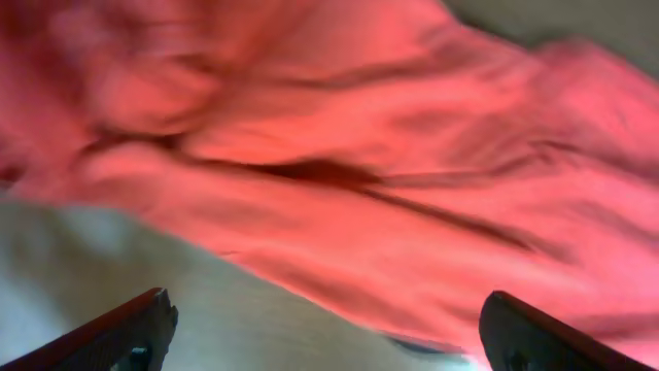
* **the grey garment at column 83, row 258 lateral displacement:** 0.208 m left
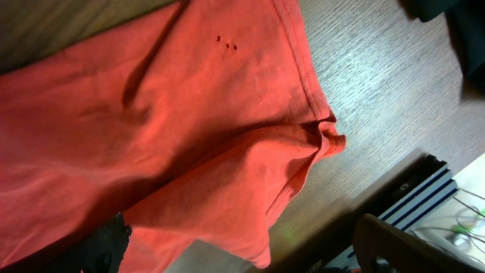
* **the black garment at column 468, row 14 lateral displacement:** 0.200 m right
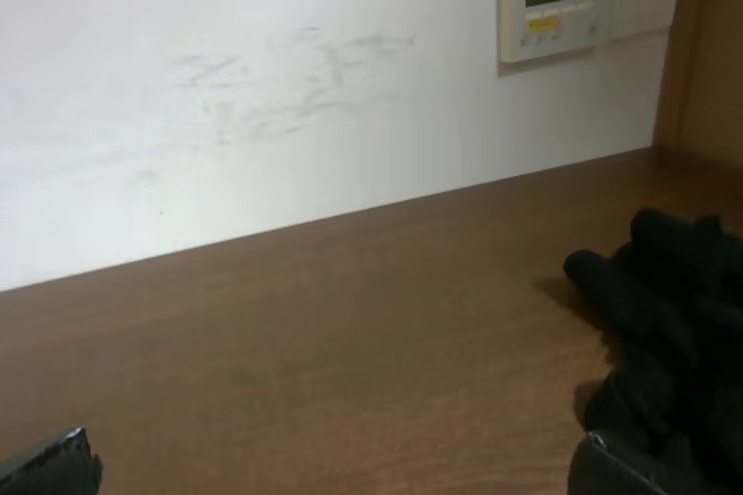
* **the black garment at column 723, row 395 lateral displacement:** 0.198 m right
